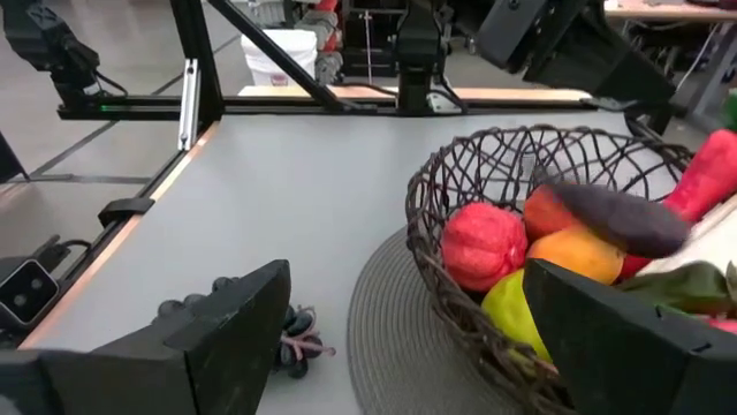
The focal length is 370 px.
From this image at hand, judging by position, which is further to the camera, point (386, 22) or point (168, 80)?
point (386, 22)

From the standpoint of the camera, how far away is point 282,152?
0.55 metres

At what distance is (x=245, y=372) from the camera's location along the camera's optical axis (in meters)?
0.08

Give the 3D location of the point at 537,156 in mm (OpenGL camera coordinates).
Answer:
(178, 56, -396)

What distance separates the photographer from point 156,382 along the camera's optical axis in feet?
0.17

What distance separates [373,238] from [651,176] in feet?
1.30

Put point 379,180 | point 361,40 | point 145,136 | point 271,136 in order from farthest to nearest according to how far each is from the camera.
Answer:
point 361,40 > point 145,136 > point 271,136 > point 379,180

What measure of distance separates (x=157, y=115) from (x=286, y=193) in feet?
1.18

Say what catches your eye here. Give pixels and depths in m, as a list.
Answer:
- purple eggplant (623, 219): 0.274 m
- round grey mat (386, 311): 0.327 m

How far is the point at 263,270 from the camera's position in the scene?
96 mm

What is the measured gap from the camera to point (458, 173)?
40.4 cm

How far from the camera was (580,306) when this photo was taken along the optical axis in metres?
0.08

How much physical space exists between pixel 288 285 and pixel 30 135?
3128mm

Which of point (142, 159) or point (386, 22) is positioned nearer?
point (142, 159)

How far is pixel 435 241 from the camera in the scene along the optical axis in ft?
1.09

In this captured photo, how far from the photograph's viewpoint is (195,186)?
484 mm

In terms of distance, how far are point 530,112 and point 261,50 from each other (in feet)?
1.53

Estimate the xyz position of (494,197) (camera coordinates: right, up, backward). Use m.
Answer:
(0.155, 0.014, -0.464)
